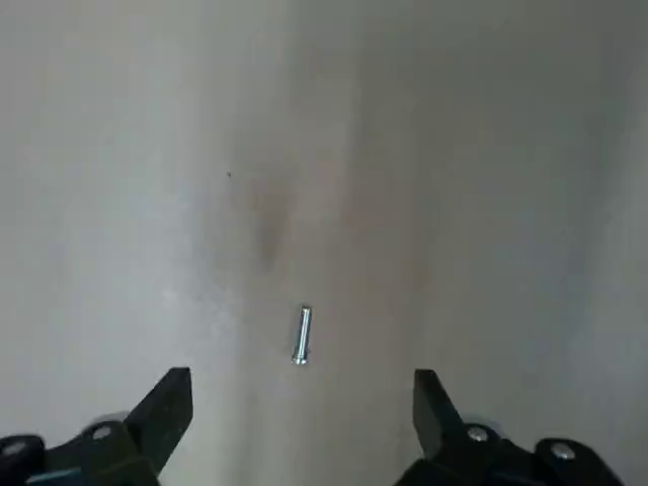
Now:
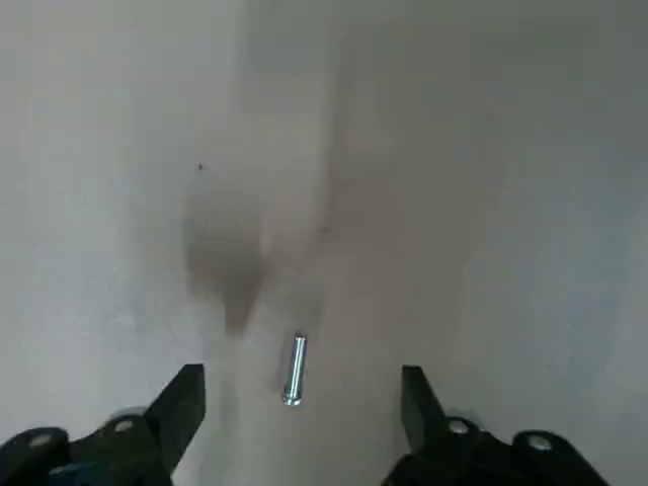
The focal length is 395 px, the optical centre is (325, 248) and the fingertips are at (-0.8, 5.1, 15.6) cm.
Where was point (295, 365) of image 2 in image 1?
[302, 330]
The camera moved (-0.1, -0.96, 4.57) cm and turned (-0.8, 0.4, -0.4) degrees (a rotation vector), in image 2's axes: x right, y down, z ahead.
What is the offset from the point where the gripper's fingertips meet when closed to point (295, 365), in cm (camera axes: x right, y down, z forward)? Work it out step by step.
Same point in image 1: (302, 330)
Lens distortion: small
Without the rotation = (302, 330) rotated by (0.8, -0.4, 0.4) degrees = (299, 324)
Disparity in y = 324 - 365 = -41 px
Pixels from centre = 324 - 248 = 76 px
Depth = (focal length · move down - pixels from centre · move ahead) / disparity = (395 · (-0.96) - 76 · 4.57) / (-41) = (-379.2 - 347.32) / (-41) = -726.52 / (-41) = 17.7 cm
Right of the camera = (x - centre x) · depth / focal length = (295 - 325) · 17.7 / 395 = -1.3 cm
Down from the camera = (y - centre y) · depth / focal length = (365 - 248) · 17.7 / 395 = 5.2 cm
Offset = (right, down, depth) - fingertips = (-1.3, 5.2, 17.7) - (-0.8, 5.1, 15.6) = (-0.5, 0.1, 2.1) cm
Is that point where the fingertips would close? no
